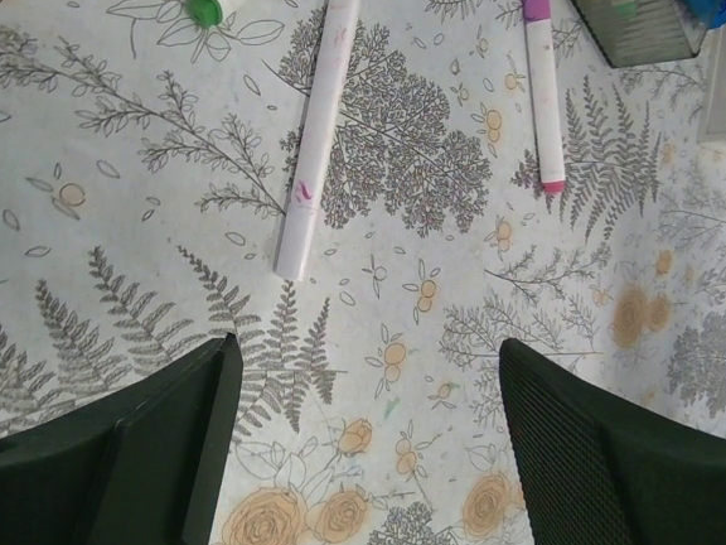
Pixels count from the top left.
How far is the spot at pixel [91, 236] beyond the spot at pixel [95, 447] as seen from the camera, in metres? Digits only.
0.111

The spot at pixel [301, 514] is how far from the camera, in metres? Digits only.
0.249

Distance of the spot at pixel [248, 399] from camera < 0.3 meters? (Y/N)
Y

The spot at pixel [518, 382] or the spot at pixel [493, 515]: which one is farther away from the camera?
spot at pixel [493, 515]

